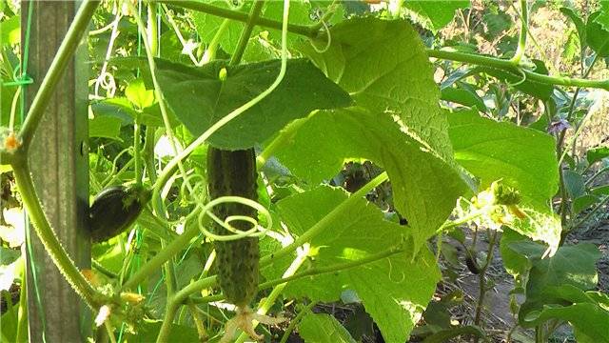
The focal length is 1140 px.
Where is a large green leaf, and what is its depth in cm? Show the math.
Position in the image: (383, 121)
Edges: (343, 22), (430, 235)
Size in pixels = sqrt((430 - 343)^2 + (235 - 22)^2) = 230 px
True size ≈ 14.7 cm
Distance = focal length * true size / size in pixels = 1140 * 14.7 / 230 = 72.9 cm
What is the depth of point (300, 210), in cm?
97.7
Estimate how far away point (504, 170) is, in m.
0.882
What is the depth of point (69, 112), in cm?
66.8
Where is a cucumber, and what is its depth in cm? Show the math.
Position in the image: (238, 250)
Edges: (228, 151), (240, 307)
Size in pixels = sqrt((240 - 228)^2 + (307 - 151)^2) = 156 px
True size ≈ 9.9 cm
Distance = focal length * true size / size in pixels = 1140 * 9.9 / 156 = 72.3 cm
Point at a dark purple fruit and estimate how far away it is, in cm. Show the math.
Position in the image: (116, 211)
Edges: (90, 232), (144, 187)
Size in pixels = sqrt((144 - 90)^2 + (232 - 187)^2) = 70 px
True size ≈ 4.4 cm
Distance = focal length * true size / size in pixels = 1140 * 4.4 / 70 = 71.7 cm
